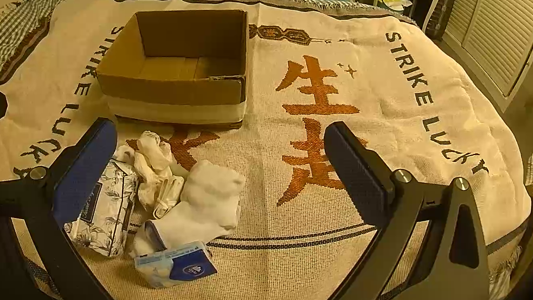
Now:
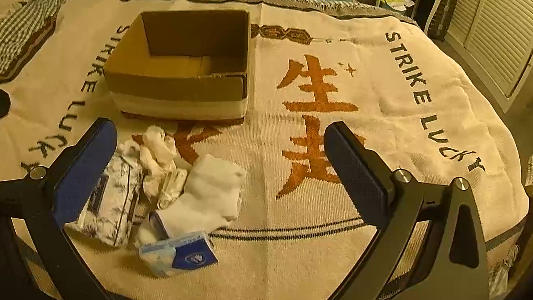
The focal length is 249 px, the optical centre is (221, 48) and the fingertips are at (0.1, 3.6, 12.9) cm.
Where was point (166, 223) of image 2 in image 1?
[162, 232]
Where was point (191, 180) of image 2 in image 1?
[187, 188]
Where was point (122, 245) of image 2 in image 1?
[117, 255]
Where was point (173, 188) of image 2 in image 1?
[169, 196]
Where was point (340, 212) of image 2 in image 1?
[343, 219]
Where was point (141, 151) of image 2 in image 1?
[135, 157]
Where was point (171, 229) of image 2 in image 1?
[167, 240]
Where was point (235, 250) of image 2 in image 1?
[234, 259]
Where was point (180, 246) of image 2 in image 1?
[177, 257]
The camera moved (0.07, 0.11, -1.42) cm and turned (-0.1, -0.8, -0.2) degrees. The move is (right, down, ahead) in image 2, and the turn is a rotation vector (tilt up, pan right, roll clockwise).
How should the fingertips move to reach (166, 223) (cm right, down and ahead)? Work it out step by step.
Same point in image 1: (162, 232)
Lens distortion: too large to triangulate
Depth by eye ≈ 20.5 cm
Right of the camera ≈ -5.7 cm
Down from the camera ≈ 18.0 cm
Offset = (right, down, depth) - fingertips = (-5.7, 18.0, 20.5) - (0.1, 3.6, 12.9) = (-5.8, 14.4, 7.6) cm
Would the fingertips close on that exact spot? no
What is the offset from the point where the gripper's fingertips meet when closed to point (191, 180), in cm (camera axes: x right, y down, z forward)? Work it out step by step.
Same point in image 1: (187, 188)
Lens distortion: too large to triangulate
Depth by eye ≈ 25.5 cm
Right of the camera ≈ -3.5 cm
Down from the camera ≈ 15.2 cm
Offset = (right, down, depth) - fingertips = (-3.5, 15.2, 25.5) - (0.1, 3.6, 12.9) = (-3.6, 11.6, 12.6) cm
Would the fingertips close on that exact spot? no
